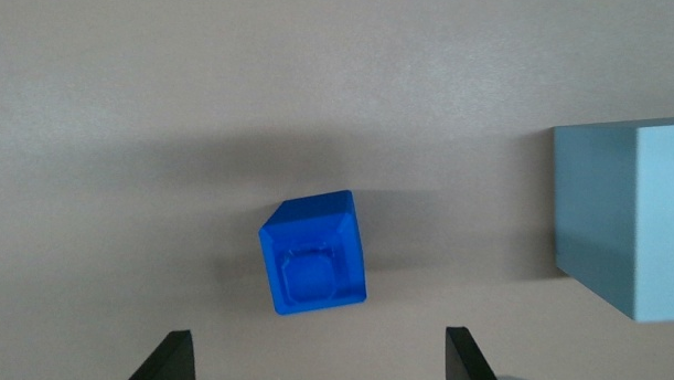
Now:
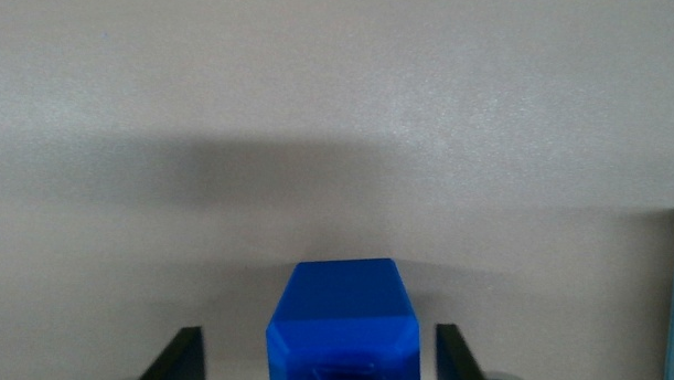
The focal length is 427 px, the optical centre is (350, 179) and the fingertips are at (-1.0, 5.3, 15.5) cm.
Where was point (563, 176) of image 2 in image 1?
[465, 115]
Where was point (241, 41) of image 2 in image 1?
[221, 46]
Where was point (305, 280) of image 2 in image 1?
[285, 207]
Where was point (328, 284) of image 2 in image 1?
[301, 207]
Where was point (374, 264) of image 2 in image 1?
[335, 193]
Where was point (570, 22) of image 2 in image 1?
[456, 1]
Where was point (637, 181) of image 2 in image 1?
[519, 112]
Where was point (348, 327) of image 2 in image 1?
[309, 223]
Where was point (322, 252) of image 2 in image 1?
[299, 192]
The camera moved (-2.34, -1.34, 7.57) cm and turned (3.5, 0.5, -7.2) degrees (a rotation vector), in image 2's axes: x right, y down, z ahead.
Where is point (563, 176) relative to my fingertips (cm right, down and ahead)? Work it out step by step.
Match in image 1: (465, 115)
Lens distortion: small
With the camera's turn undone = (465, 115) rotated by (-3.5, -0.5, 7.2) degrees = (466, 156)
Shift in x = 466 - 563 = -97 px
Pixels from centre = 466 - 350 = 116 px
Depth = (focal length · move right - pixels from centre · move ahead) / shift = (427 · (-2.34) - 116 · 7.57) / (-97) = (-999.18 - 878.12) / (-97) = -1877.3 / (-97) = 19.4 cm
Right of the camera = (x - centre x) · depth / focal length = (563 - 350) · 19.4 / 427 = 9.7 cm
Down from the camera = (y - centre y) · depth / focal length = (176 - 179) · 19.4 / 427 = -0.1 cm
From the fingertips = (right, down, depth) - fingertips = (9.7, -0.1, 19.4) - (-1.0, 5.3, 15.5) = (10.7, -5.4, 3.9) cm
Between the fingers? no
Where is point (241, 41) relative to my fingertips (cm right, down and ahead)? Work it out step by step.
Match in image 1: (221, 46)
Lens distortion: small, but there's too little parallax to triangulate reliably
Depth by eye ≈ 18.8 cm
Right of the camera = (x - centre x) · depth / focal length = (241 - 350) · 18.8 / 427 = -4.8 cm
Down from the camera = (y - centre y) · depth / focal length = (41 - 179) · 18.8 / 427 = -6.1 cm
From the fingertips = (right, down, depth) - fingertips = (-4.8, -6.1, 18.8) - (-1.0, 5.3, 15.5) = (-3.8, -11.4, 3.3) cm
Between the fingers? no
